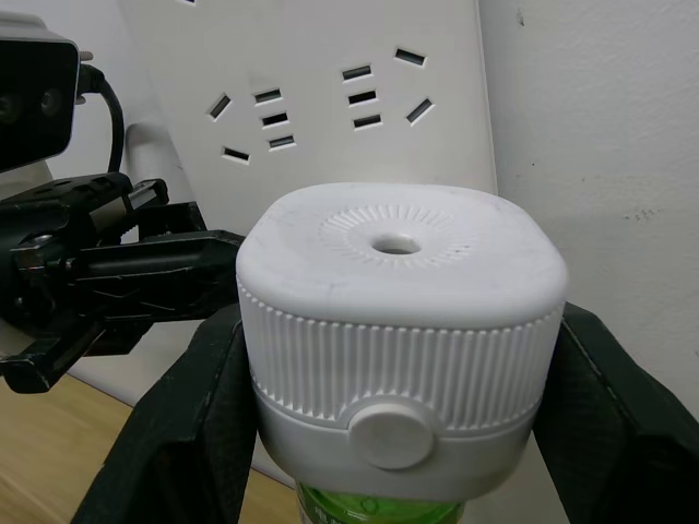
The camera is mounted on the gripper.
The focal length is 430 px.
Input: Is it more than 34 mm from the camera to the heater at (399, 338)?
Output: yes
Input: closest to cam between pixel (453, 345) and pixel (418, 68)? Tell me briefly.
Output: The nearer one is pixel (453, 345).
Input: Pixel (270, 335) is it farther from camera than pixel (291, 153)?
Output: no
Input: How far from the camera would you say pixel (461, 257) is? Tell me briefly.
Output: That's 71 mm.
